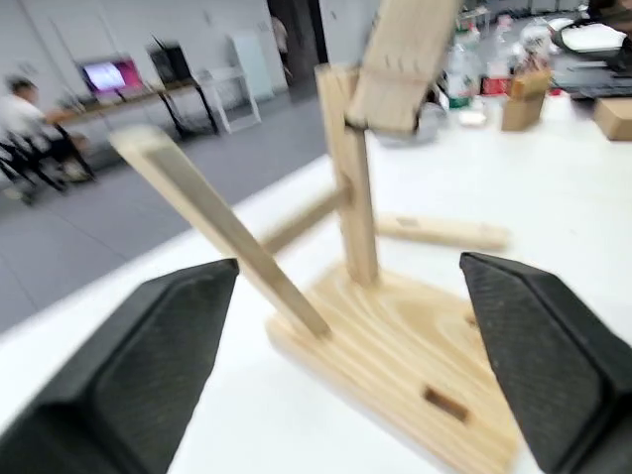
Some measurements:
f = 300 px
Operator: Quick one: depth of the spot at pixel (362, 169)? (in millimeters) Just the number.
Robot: 232
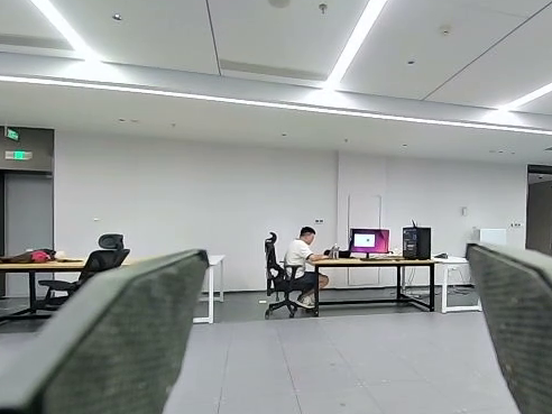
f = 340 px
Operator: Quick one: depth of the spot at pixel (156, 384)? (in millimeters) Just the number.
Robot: 72
